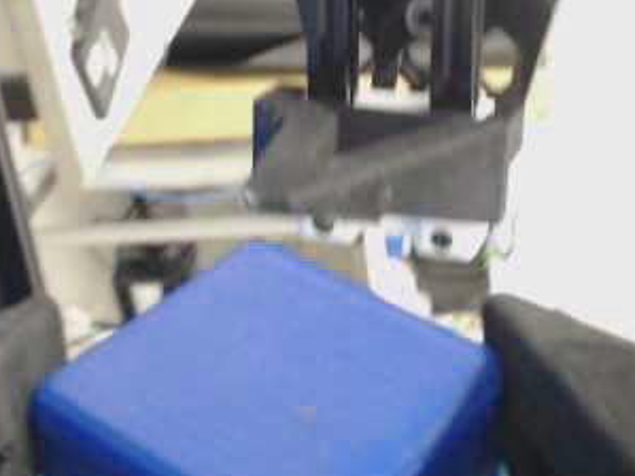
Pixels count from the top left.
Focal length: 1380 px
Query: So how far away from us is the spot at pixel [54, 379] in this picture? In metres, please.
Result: ~0.15 metres.
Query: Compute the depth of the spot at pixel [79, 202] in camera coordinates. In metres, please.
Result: ~2.06 metres.
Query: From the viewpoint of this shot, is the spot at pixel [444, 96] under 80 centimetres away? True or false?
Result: True.
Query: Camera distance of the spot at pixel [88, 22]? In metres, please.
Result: ~1.03 metres.
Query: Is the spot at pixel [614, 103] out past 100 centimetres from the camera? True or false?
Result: True.
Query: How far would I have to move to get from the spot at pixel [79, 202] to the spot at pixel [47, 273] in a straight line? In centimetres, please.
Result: ~18 centimetres.
